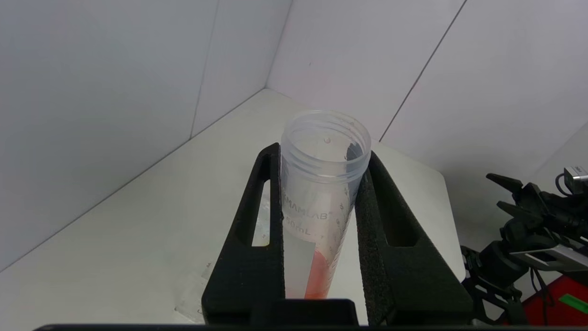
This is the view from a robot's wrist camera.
Prompt: Depth reading at pixel (332, 191)?
a. 38 millimeters
b. 54 millimeters
c. 109 millimeters
d. 76 millimeters
Response: c

Prompt: Which is nearer to us in this shot, pixel (390, 309) or pixel (154, 123)?
a. pixel (390, 309)
b. pixel (154, 123)
Response: a

Prompt: Tell me the distance between the camera and pixel (501, 159).
a. 835 millimeters
b. 5571 millimeters
c. 1573 millimeters
d. 2960 millimeters
Response: a

Prompt: Depth to pixel (452, 66), please.
a. 767 millimeters
b. 1142 millimeters
c. 1701 millimeters
d. 515 millimeters
Response: a

